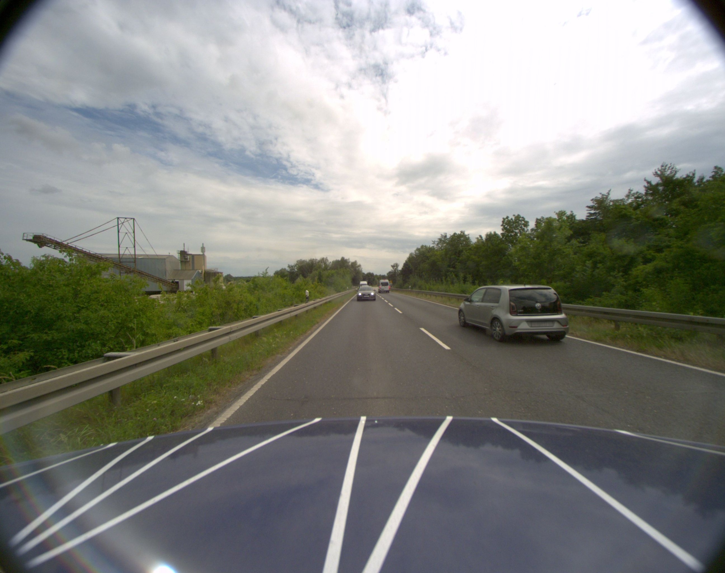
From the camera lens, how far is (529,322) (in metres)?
5.08

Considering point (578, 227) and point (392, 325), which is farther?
point (578, 227)

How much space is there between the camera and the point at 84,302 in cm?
407

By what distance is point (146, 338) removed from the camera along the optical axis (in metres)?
5.15

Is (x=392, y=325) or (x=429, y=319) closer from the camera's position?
(x=392, y=325)

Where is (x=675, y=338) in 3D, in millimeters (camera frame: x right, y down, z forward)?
(6565, 1037, 5363)

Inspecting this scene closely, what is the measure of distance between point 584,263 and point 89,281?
1752 cm

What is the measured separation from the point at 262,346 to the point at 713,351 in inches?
360

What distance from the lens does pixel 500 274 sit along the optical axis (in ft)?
97.7

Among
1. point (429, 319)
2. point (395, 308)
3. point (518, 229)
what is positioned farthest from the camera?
point (518, 229)

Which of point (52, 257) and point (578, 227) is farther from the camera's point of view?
point (578, 227)

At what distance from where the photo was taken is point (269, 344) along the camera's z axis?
20.7 feet

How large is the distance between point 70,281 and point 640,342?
38.2 ft

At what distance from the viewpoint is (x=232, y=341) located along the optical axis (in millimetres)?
5095

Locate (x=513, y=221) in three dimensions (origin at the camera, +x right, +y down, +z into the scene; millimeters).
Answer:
(18132, -8149, 30754)

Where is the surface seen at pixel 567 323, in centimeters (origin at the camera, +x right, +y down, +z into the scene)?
(364, 62, 456)

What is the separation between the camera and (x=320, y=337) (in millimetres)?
8285

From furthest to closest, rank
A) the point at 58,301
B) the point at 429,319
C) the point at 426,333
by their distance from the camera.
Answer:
the point at 429,319 > the point at 426,333 > the point at 58,301

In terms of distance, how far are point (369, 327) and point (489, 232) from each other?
103 ft

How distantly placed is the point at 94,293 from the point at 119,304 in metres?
0.62

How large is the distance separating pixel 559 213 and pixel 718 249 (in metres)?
21.1

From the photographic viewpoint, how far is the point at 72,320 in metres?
3.94

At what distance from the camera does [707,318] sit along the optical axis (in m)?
6.81
